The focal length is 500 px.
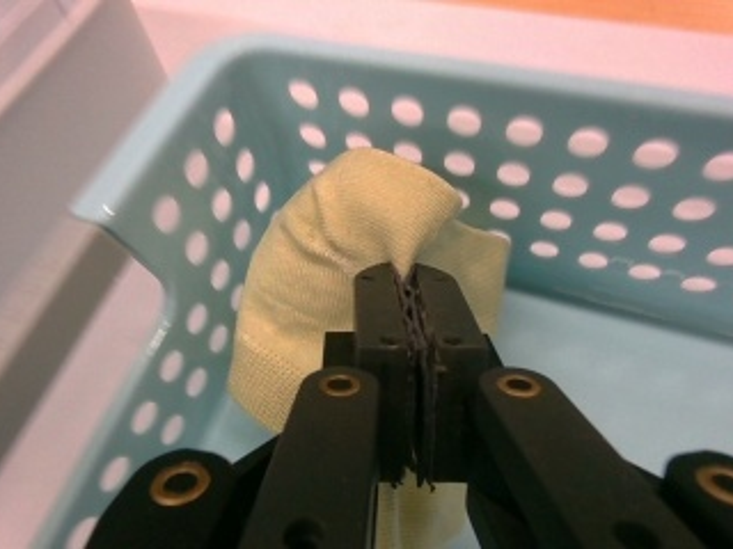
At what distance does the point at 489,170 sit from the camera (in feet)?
0.45

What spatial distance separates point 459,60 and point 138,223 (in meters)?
0.09

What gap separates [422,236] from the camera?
11.6cm

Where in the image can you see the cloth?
(333, 250)

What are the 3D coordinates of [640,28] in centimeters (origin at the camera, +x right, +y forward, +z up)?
(13.0, 23.7, 11.7)

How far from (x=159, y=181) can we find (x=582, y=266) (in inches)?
4.97

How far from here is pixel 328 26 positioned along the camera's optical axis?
0.26 meters

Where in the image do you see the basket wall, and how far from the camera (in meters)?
(676, 172), 0.118 meters

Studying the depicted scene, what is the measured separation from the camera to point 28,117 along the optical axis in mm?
146

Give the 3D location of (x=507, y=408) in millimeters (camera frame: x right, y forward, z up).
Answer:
(18, 66, -18)

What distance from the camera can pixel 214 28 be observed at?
26.9 centimetres

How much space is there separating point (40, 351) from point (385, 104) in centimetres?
9.9

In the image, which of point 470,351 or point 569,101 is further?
point 569,101

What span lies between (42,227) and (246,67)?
0.09 metres

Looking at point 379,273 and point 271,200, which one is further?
point 271,200

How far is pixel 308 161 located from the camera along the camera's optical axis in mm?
161

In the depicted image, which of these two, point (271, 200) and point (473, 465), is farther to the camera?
point (271, 200)

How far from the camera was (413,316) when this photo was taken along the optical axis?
3.64 inches

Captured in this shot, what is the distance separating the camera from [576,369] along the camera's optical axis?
0.528 ft
